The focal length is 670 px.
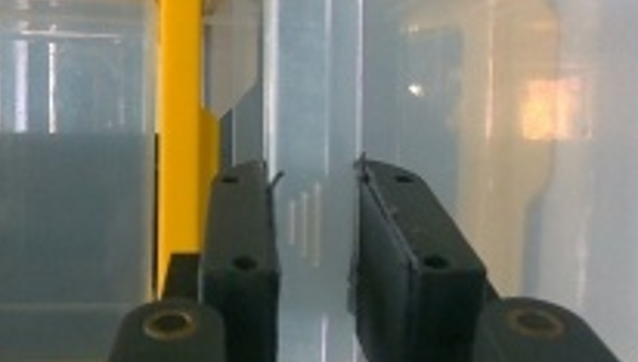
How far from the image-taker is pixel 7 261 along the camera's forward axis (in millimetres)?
191

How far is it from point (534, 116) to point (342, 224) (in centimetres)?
8.9

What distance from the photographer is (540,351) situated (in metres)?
0.069

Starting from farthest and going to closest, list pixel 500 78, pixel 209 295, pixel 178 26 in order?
pixel 178 26 → pixel 500 78 → pixel 209 295

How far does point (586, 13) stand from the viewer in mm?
152

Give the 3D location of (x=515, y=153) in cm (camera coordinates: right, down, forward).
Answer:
(4.7, -0.7, 16.8)

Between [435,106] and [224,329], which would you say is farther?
[435,106]

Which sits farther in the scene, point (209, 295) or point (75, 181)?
point (75, 181)

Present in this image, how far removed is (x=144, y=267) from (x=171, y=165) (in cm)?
3.4

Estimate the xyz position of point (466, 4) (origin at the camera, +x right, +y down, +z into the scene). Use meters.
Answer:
(0.034, -0.041, 0.159)

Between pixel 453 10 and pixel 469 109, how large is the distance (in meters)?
0.024

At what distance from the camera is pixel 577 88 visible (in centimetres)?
15.8

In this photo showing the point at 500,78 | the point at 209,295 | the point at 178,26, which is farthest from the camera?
the point at 178,26

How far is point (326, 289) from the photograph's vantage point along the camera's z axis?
0.303ft

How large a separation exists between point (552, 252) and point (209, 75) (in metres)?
0.103

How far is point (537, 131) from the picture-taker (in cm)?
16.6

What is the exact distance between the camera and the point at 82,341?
197 mm

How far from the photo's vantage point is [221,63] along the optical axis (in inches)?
7.48

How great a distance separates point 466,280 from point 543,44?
97 millimetres

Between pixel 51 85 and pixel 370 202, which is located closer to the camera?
pixel 370 202

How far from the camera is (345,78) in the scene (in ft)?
0.296

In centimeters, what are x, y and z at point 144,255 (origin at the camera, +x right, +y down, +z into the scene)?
(-5.3, 2.2, 19.8)

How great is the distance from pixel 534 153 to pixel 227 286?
0.373 ft
